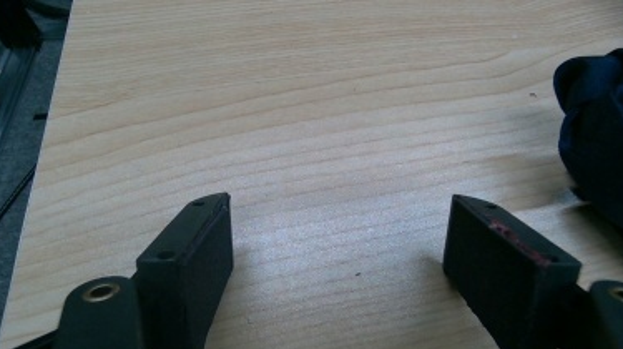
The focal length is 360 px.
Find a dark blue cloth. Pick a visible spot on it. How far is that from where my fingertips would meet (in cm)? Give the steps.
Where the fingertips would meet: pixel (336, 223), depth ≈ 11.4 cm
Dark blue cloth: pixel (605, 85), depth ≈ 9.8 cm
Ahead = object depth - fingertip depth = 9.8 - 11.4 = -1.6 cm
Right of the fingertips ≈ 7.2 cm
Down from the fingertips ≈ -3.9 cm
Total distance = sqrt(ahead^2 + right^2 + down^2) = sqrt((-1.6)^2 + 7.2^2 + (-3.9)^2) = 8.3 cm
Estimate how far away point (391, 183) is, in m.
0.12
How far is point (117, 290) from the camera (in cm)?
6.3
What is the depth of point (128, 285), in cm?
6.4
